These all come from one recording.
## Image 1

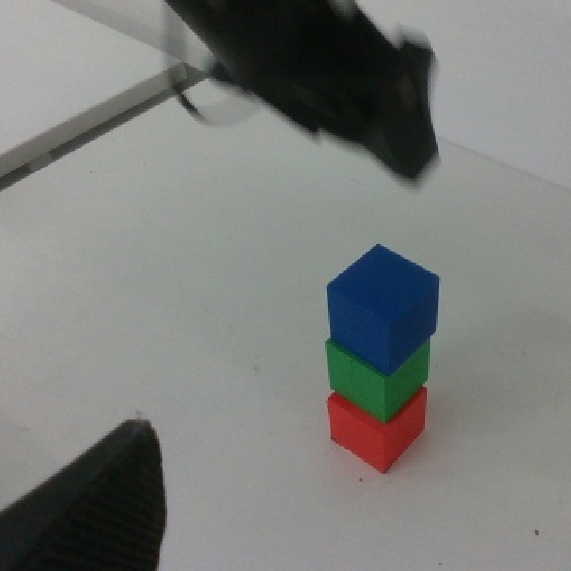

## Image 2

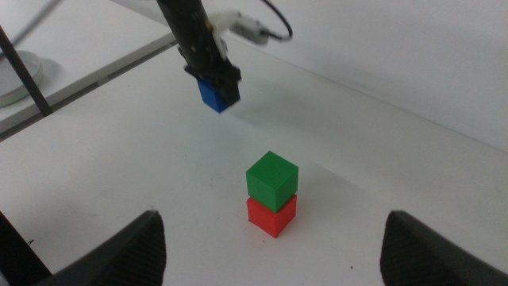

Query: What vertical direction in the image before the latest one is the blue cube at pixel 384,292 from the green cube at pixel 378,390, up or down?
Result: Up.
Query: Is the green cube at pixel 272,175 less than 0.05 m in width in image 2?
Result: Nope.
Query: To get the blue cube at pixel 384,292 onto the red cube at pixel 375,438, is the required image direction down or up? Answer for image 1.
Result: Down.
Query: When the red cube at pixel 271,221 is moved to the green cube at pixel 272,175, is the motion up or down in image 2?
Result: Up.
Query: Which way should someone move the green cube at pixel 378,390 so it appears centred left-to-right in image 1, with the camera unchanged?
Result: Left.
